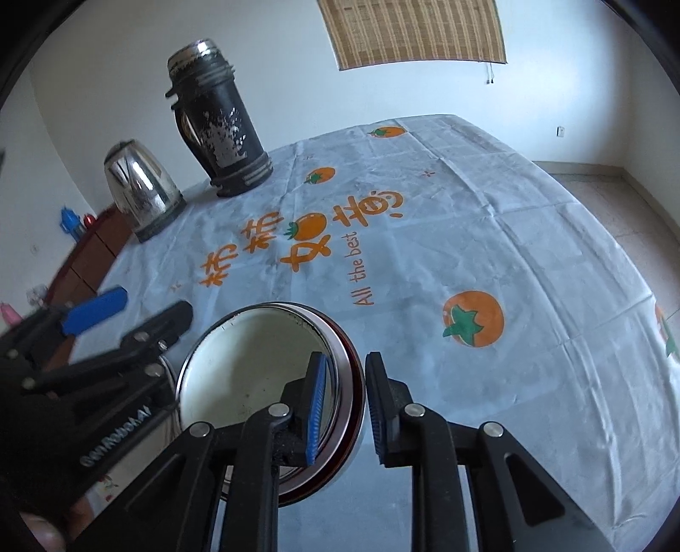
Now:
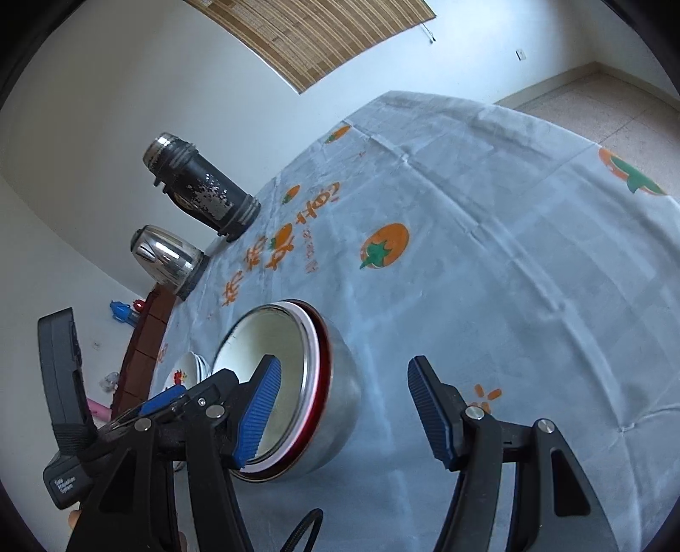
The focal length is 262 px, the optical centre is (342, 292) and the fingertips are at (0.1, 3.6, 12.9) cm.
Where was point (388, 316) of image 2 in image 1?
[479, 414]
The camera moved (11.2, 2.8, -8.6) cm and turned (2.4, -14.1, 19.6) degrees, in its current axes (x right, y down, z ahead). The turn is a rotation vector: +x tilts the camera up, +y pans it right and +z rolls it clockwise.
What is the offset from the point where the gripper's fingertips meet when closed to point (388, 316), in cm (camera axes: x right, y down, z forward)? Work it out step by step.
In image 1: (479, 414)
Lens distortion: too large to triangulate
Depth ≈ 19.8 cm
Right of the camera = (x - centre x) × depth / focal length = (388 - 342) × 19.8 / 262 = 3.5 cm
Down from the camera = (y - centre y) × depth / focal length = (316 - 292) × 19.8 / 262 = 1.8 cm
Offset = (right, down, depth) - fingertips = (3.5, 1.8, 19.8) - (0.1, 3.6, 12.9) = (3.4, -1.8, 6.9) cm
Between the fingers? no
